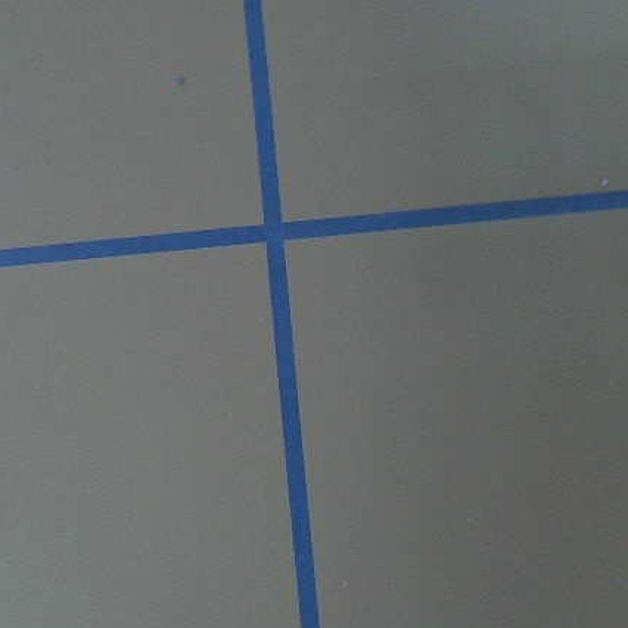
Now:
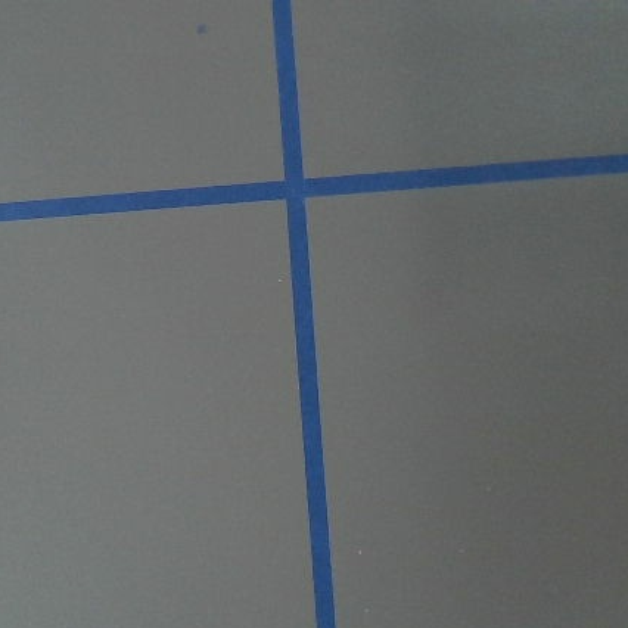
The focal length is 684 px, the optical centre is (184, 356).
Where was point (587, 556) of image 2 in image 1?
[567, 585]
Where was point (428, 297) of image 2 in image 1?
[405, 334]
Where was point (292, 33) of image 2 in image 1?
[269, 83]
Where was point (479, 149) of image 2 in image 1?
[451, 191]
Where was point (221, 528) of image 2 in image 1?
[210, 563]
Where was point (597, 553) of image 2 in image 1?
[577, 582]
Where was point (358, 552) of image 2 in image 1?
[344, 584]
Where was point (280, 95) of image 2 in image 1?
[259, 142]
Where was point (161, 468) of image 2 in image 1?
[150, 504]
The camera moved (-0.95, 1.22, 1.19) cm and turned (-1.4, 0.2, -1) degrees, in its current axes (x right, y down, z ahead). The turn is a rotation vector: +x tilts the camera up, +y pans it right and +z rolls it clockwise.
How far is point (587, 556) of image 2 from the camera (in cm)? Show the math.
In image 1: (567, 585)
Lens distortion: small
Without the rotation = (567, 585) rotated by (1.4, -0.2, 1) degrees = (557, 573)
Parallax in x = 557 - 587 = -30 px
Pixels from centre = 557 - 184 = 373 px
Depth = (focal length * move right - pixels from centre * move ahead) / parallax = (684 * (-0.95) - 373 * 1.19) / (-30) = (-649.8 - 443.87) / (-30) = -1093.67 / (-30) = 36.5 cm
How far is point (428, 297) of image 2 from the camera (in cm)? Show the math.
In image 1: (405, 334)
Lens distortion: small
Without the rotation = (405, 334) rotated by (1.4, -0.2, 1) degrees = (403, 321)
Parallax in x = 403 - 428 = -25 px
Pixels from centre = 403 - 184 = 219 px
Depth = (focal length * move right - pixels from centre * move ahead) / parallax = (684 * (-0.95) - 219 * 1.19) / (-25) = (-649.8 - 260.61) / (-25) = -910.41 / (-25) = 36.4 cm
